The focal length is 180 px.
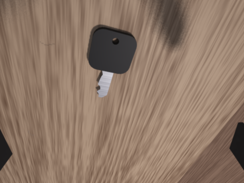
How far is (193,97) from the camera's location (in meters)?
0.141

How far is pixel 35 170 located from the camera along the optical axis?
0.189 metres

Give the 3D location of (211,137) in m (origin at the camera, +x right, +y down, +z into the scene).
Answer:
(0.092, 0.047, 0.178)

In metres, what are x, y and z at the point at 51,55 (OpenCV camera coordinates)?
(-0.043, -0.022, 0.110)

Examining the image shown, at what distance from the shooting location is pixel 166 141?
0.177 metres

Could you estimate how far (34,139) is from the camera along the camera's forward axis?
157 mm

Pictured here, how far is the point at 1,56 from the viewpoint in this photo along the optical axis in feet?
0.354

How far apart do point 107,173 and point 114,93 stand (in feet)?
0.402

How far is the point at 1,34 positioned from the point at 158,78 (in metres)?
0.098

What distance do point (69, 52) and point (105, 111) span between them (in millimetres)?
55

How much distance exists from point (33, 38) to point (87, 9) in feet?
0.115

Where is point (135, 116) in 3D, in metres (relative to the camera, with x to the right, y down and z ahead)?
(0.011, 0.021, 0.149)

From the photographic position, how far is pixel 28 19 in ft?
0.316

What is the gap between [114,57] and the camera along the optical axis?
110 mm

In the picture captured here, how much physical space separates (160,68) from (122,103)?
0.040 m

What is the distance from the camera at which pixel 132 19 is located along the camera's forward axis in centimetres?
10.0

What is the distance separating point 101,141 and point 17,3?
12.2 cm

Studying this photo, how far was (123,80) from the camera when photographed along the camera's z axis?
0.412ft
